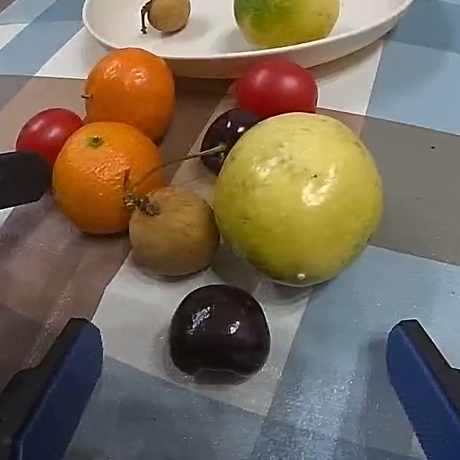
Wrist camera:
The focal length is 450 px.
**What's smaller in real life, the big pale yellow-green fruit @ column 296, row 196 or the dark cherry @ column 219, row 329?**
the dark cherry

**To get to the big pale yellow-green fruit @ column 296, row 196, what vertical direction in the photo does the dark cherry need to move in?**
up

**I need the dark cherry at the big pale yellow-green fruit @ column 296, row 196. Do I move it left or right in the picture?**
right

